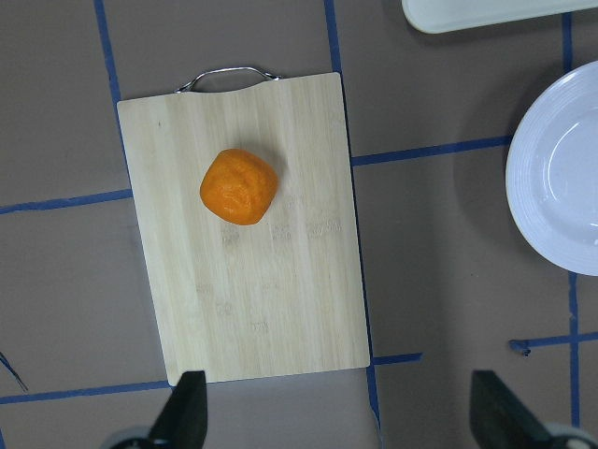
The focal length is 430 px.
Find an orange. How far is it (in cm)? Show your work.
Location: (239, 184)
Edge pixels: (208, 168), (269, 205)
Span in pixels = √((269 - 208)² + (205 - 168)²) = 71 px
Physical span ≈ 6.7 cm
Depth = focal length · physical span / span in pixels = 430 · 6.7 / 71 = 40.6 cm
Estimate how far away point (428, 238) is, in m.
0.487
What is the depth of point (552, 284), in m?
0.492
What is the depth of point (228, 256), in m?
0.486
